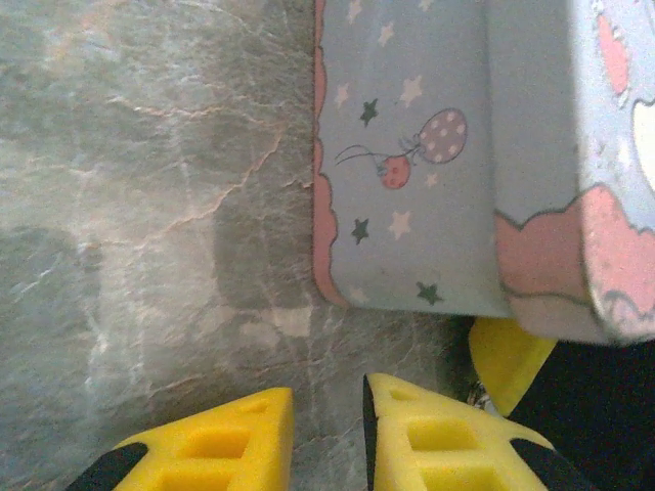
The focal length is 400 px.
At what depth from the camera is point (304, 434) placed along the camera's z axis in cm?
11.4

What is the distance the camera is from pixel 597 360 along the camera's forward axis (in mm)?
109

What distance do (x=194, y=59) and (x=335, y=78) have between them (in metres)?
0.04

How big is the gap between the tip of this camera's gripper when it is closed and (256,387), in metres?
0.02

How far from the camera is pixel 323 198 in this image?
0.11 m

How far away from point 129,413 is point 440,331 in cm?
10.8

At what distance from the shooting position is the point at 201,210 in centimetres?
10.2

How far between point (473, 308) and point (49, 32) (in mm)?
105

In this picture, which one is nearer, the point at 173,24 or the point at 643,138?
the point at 643,138

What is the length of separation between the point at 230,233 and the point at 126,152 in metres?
0.03

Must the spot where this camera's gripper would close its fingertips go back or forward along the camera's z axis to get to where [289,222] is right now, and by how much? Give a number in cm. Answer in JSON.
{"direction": "forward", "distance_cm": 2.3}

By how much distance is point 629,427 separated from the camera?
0.10 metres

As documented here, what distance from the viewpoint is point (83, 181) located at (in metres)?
0.09

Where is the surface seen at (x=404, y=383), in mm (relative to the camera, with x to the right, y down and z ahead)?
(18, 30, 87)

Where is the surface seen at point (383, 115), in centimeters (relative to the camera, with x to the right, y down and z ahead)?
(1.4, -3.1, 9.6)

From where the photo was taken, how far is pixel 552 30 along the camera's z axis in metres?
0.06

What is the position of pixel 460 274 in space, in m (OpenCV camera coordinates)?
(0.025, 0.005, 0.074)

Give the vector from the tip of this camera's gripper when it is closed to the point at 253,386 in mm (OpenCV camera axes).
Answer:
(-20, 2, 13)

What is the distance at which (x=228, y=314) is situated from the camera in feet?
0.34

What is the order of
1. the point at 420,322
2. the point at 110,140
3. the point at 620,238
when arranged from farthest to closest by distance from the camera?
the point at 420,322 → the point at 110,140 → the point at 620,238

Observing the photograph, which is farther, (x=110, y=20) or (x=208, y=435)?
(x=110, y=20)

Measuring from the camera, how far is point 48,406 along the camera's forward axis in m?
0.08

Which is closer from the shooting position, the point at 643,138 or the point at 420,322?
the point at 643,138

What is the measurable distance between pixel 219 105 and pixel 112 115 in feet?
0.09

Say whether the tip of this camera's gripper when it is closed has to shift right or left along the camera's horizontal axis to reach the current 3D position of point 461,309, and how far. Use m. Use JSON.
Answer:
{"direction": "right", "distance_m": 0.026}

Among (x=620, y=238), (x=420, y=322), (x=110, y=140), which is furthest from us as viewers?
(x=420, y=322)

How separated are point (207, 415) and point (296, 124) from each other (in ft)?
0.27
